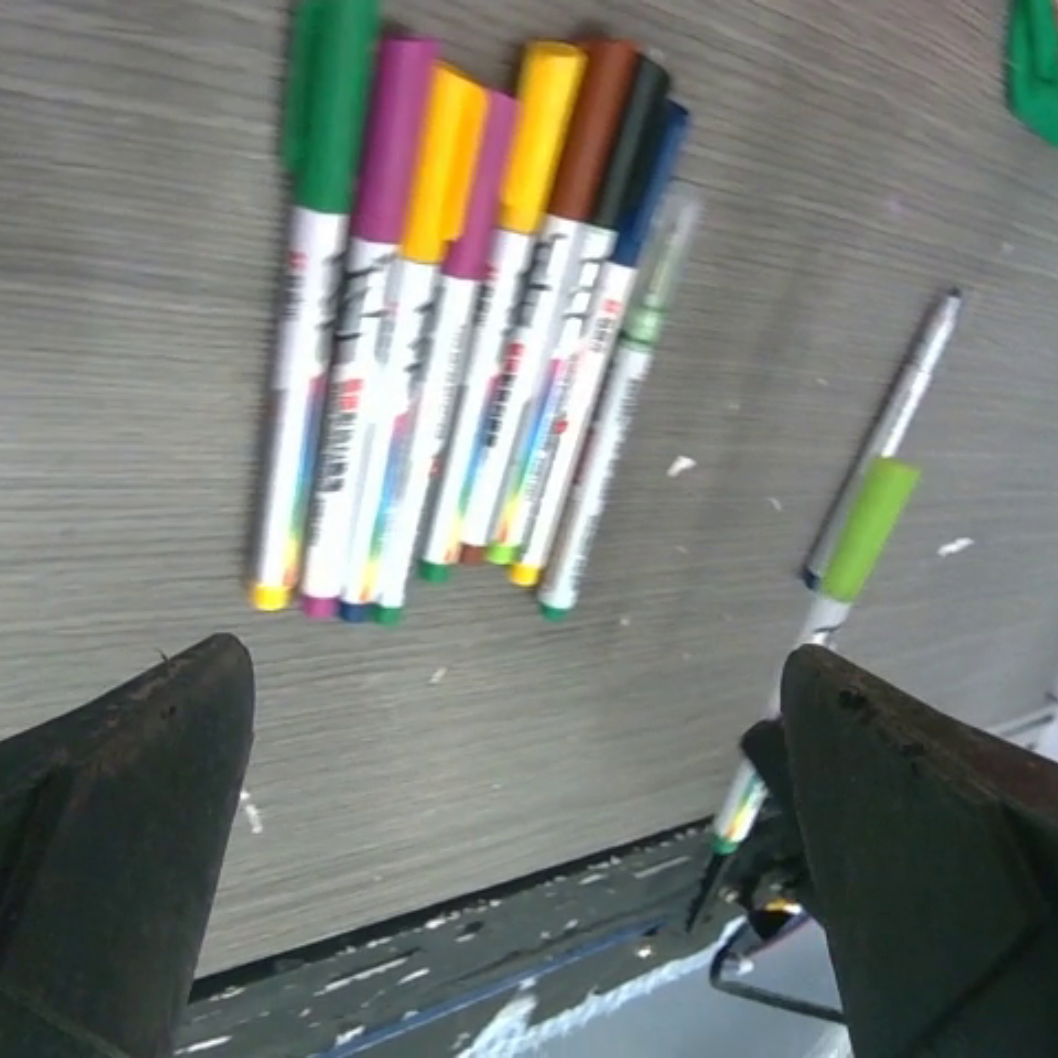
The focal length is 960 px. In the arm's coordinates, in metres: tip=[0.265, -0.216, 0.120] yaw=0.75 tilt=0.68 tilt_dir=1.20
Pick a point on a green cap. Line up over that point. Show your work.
Green cap: pixel (311, 144)
Going straight down, the gripper lands at: (250, 405)
Error right in the picture ~ 0.019 m
Error up in the picture ~ 0.057 m
Picture right, in the arm's axes = (cos(yaw), sin(yaw)) = (cos(0.75), sin(0.75)) = (0.732, 0.682)
Picture up, in the arm's axes = (-sin(yaw), cos(yaw)) = (-0.682, 0.732)
Move = error right * picture right + error up * picture up = 0.019 * (0.732, 0.682) + 0.057 * (-0.682, 0.732) = (-0.025, 0.055) m
Goal = tip + move = (0.265, -0.216) + (-0.025, 0.055) = (0.240, -0.161) m
Length of the move = sqrt((-0.025)**2 + 0.055**2) = 0.060 m
Lined up before the move (within 0.02 m)? 0.060 >= 0.02, so no
